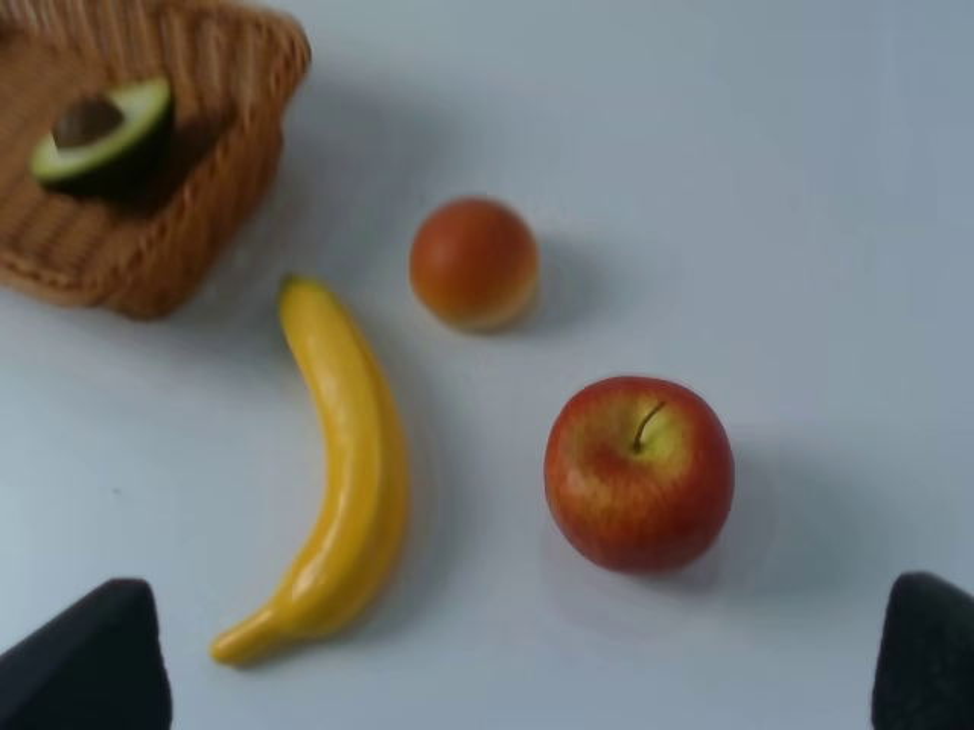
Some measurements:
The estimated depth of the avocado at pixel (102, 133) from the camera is 47.5 centimeters.
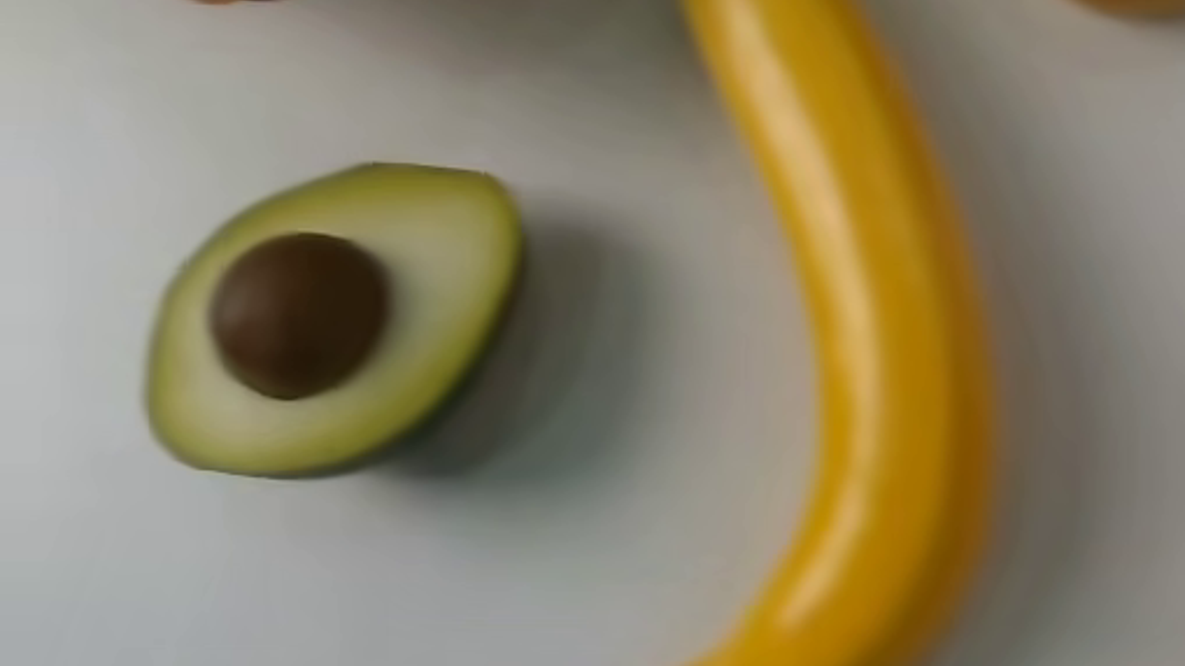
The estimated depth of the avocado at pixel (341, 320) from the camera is 29.6 centimeters.
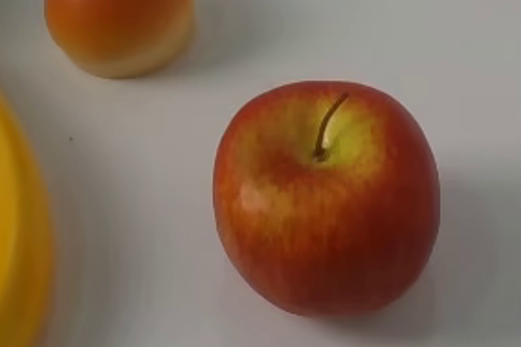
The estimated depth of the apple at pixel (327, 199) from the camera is 35.0 centimeters.
